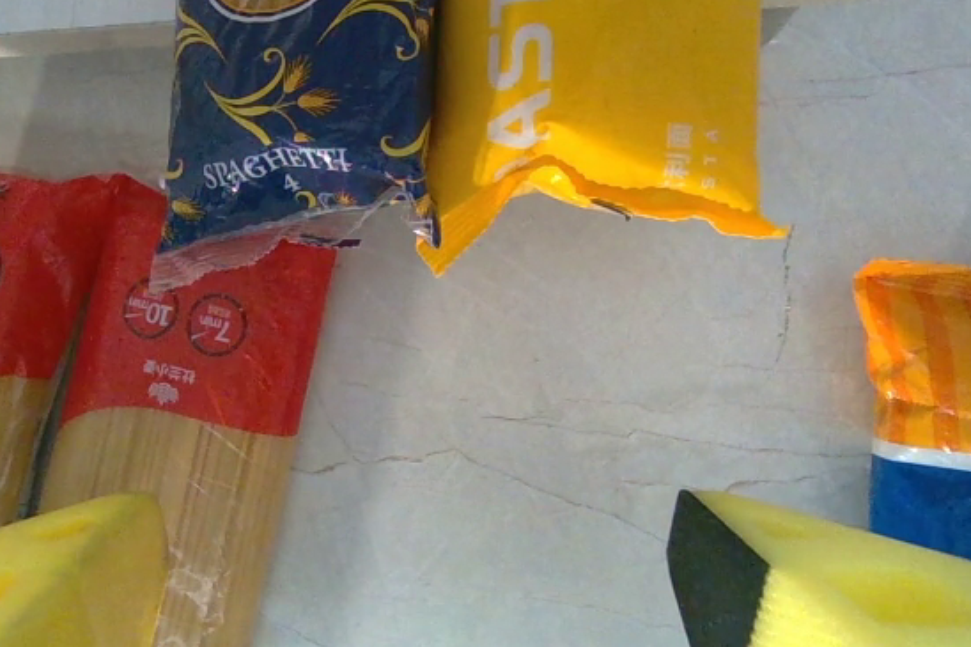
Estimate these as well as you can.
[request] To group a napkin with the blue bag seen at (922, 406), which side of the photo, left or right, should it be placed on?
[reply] right
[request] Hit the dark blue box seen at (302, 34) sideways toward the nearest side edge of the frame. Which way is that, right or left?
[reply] left
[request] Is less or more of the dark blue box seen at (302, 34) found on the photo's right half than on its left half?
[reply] less
